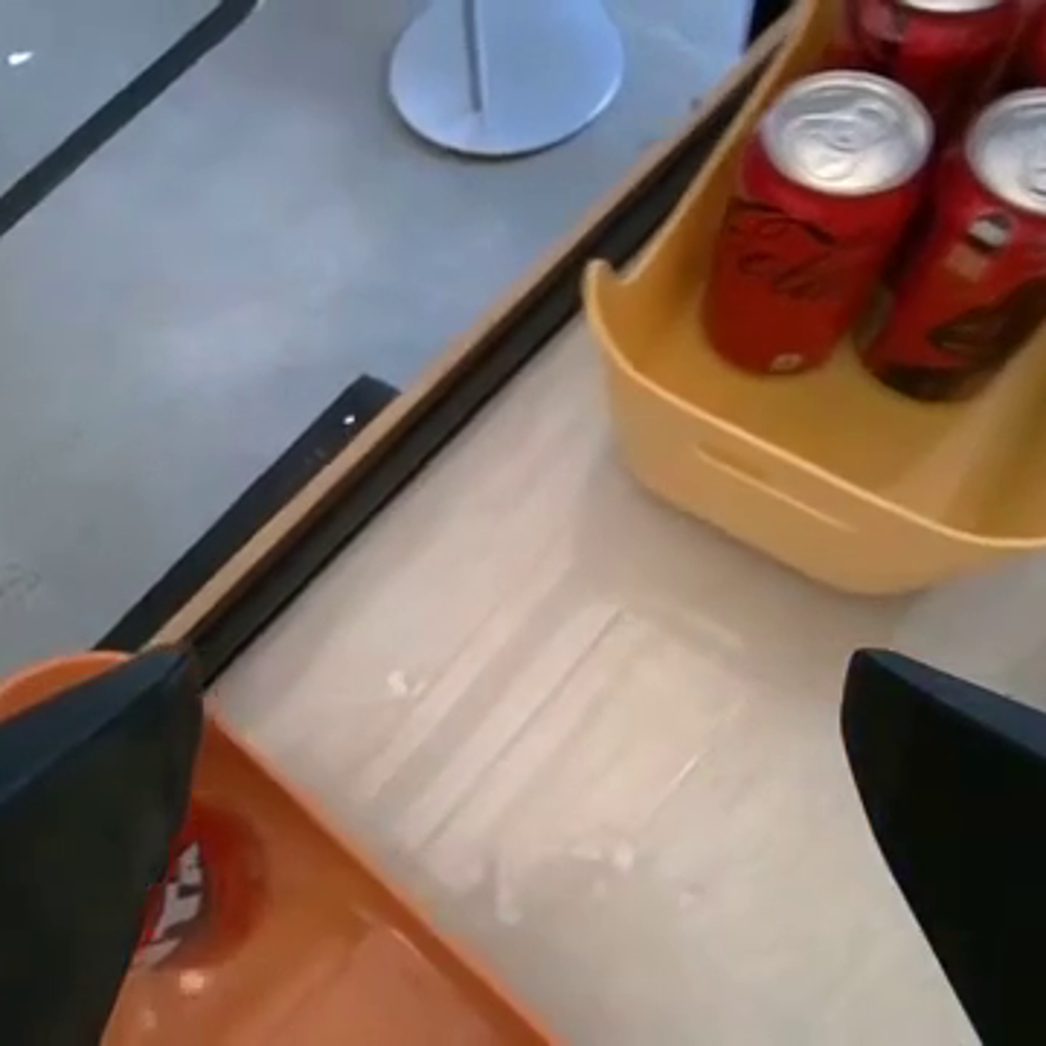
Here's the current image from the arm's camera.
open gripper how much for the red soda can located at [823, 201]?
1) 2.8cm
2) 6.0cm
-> 2)
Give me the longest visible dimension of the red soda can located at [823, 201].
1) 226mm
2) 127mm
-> 2)
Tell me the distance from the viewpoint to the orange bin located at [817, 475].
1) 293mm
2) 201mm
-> 1)
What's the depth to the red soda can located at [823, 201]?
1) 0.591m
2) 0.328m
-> 2)
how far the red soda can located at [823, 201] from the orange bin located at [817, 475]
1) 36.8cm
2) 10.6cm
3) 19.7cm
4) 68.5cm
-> 2)
